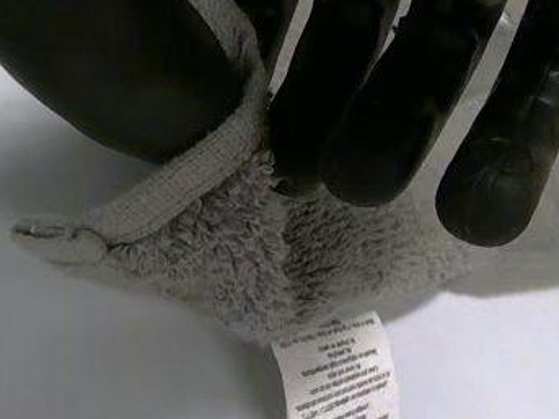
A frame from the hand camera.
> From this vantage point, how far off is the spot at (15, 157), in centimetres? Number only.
14.8
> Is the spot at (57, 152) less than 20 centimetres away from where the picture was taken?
Yes
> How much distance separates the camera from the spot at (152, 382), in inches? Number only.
5.4
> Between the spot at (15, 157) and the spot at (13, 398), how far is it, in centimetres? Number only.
5.8
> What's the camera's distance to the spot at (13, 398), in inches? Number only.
4.6
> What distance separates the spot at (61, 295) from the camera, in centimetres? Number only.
13.4
